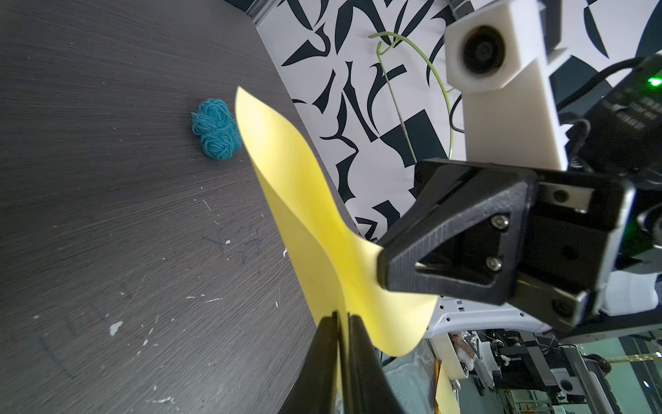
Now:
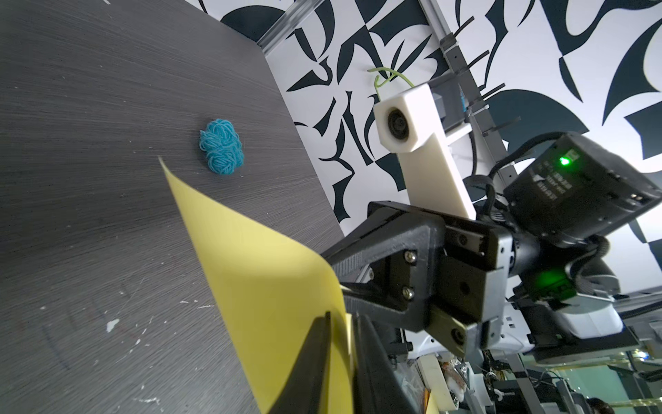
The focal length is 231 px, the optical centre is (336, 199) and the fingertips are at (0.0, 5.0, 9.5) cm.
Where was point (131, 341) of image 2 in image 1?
[138, 343]
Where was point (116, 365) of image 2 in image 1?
[124, 369]
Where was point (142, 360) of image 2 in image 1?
[152, 360]
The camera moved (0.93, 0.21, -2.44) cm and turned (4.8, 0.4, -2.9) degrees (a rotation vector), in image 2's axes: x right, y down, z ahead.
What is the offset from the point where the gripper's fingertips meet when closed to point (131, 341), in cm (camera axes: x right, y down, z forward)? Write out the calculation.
In image 1: (138, 343)
Lens distortion: small
Corrected for the turn = (138, 343) rotated by (-4.8, -0.4, 2.9) degrees = (116, 361)
Shift in y = 361 − 341 = 20 px
Pixels from centre = 361 − 199 = 162 px
Depth = (focal length × move down − pixels from centre × move ahead) / shift = (231 × 0.21 − 162 × (-2.44)) / 20 = (48.51 − (-395.28)) / 20 = 443.79 / 20 = 22.2 cm
Right of the camera ≈ -19.7 cm
Down from the camera ≈ 12.8 cm
From the fingertips = (right, down, depth) − fingertips = (-19.7, 12.8, 22.2) − (0.0, 5.0, 9.5) = (-19.7, 7.8, 12.7) cm
If I closed now, would that point be between the fingertips? no
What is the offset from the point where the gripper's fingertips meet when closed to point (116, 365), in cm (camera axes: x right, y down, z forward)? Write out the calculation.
In image 1: (124, 369)
Lens distortion: small
Corrected for the turn = (124, 369) rotated by (-4.8, -0.4, 2.9) degrees = (97, 390)
Shift in y = 390 − 365 = 25 px
Pixels from centre = 390 − 199 = 191 px
Depth = (focal length × move down − pixels from centre × move ahead) / shift = (231 × 0.21 − 191 × (-2.44)) / 25 = (48.51 − (-466.04)) / 25 = 514.55 / 25 = 20.6 cm
Right of the camera ≈ -19.7 cm
Down from the camera ≈ 13.9 cm
From the fingertips = (right, down, depth) − fingertips = (-19.7, 13.9, 20.6) − (0.0, 5.0, 9.5) = (-19.7, 8.9, 11.1) cm
If I closed now, would that point be between the fingertips? no
